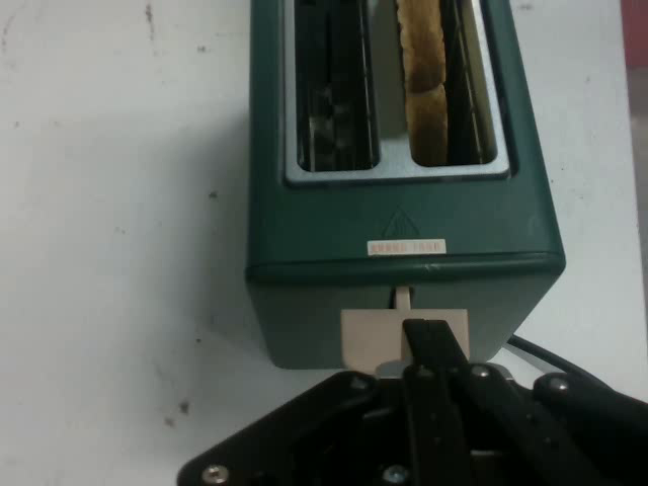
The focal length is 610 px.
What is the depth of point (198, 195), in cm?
43.7
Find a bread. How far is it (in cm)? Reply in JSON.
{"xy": [424, 71], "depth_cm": 23.5}
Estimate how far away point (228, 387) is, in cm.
37.9
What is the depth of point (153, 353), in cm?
38.9
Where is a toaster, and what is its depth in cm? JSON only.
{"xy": [405, 217], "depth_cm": 24.2}
